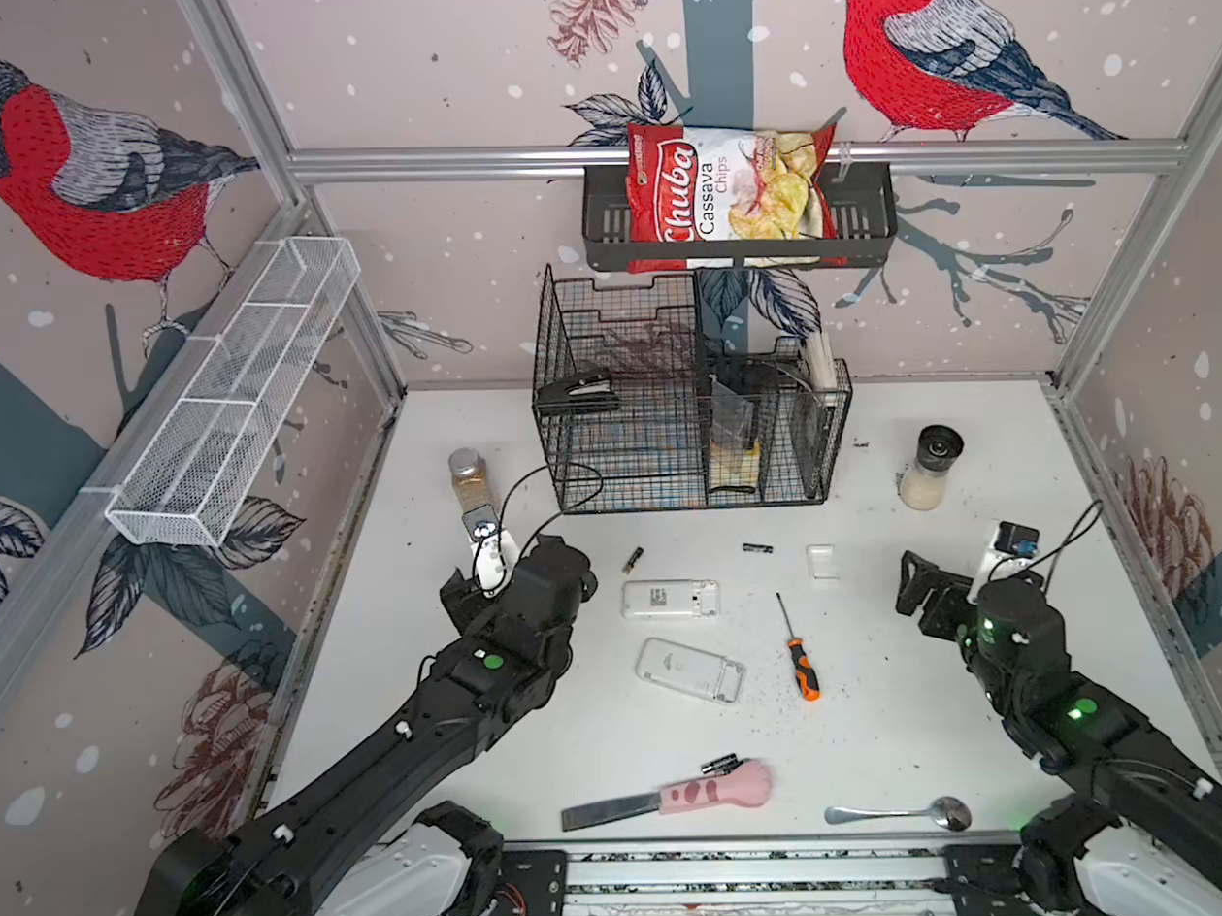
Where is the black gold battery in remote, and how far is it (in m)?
(724, 765), 0.824 m
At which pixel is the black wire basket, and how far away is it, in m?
(624, 405), 0.890 m
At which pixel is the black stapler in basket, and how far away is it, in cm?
(579, 394), 90.2 cm
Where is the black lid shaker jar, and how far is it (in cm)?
(938, 447), 99.2 cm
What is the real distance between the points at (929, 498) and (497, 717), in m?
0.703
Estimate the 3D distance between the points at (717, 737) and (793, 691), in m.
0.111
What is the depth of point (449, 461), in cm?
99.1
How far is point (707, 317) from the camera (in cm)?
118.1
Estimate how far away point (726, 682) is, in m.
0.889
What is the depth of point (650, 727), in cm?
86.8
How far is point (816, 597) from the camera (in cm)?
97.0
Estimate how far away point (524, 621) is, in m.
0.625
